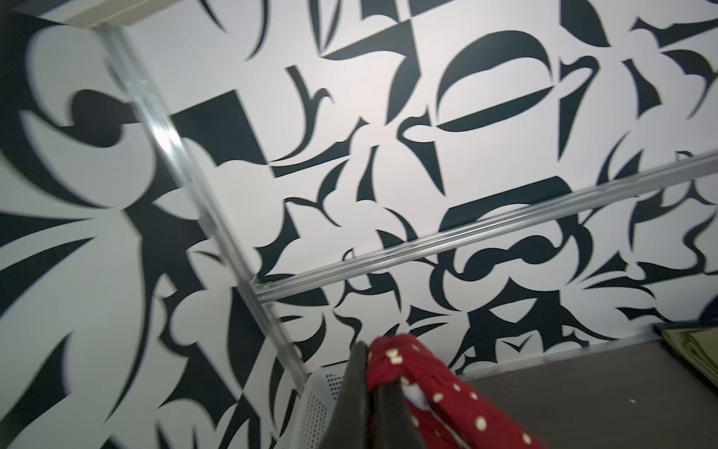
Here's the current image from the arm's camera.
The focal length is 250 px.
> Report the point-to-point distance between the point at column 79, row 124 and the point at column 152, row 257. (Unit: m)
0.202m
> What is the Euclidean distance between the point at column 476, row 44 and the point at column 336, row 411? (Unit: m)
0.524m
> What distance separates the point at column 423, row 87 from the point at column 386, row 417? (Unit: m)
0.482m
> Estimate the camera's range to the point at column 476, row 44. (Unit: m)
0.430m
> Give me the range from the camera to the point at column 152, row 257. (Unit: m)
0.412m
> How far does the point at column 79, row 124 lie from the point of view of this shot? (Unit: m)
0.359m
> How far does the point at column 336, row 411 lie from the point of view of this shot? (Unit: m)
0.063m
